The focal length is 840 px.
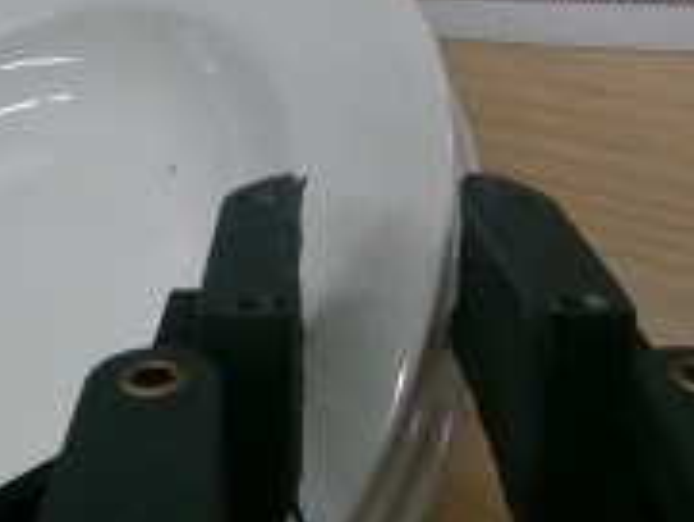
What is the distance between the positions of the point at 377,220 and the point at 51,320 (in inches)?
4.07

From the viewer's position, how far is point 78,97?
195 millimetres

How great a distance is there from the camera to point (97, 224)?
0.601 ft

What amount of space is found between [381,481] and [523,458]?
15 millimetres

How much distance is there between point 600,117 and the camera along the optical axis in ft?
0.592

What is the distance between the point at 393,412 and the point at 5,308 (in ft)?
0.416

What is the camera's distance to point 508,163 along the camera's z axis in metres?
0.182

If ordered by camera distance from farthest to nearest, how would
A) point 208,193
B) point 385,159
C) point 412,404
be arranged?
point 208,193, point 385,159, point 412,404

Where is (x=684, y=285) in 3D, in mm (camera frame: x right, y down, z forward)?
(61, 4, 153)

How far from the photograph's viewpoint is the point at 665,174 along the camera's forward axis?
167mm

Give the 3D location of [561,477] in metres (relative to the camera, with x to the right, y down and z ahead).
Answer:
(0.019, 0.019, 0.077)

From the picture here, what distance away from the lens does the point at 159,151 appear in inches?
7.12

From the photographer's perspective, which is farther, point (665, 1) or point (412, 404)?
point (665, 1)

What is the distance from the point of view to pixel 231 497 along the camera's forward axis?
0.253 feet

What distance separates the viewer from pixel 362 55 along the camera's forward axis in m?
0.128

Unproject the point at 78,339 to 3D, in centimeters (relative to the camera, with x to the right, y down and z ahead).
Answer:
(-5.6, 1.6, 17.2)

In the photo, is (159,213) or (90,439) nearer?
(90,439)

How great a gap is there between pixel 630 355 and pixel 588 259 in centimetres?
1.1

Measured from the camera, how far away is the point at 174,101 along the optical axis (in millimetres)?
180

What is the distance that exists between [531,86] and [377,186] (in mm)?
101

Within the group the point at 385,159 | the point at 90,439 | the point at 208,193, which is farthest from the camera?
the point at 208,193

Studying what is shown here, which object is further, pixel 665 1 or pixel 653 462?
pixel 665 1

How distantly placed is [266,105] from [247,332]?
0.079 metres
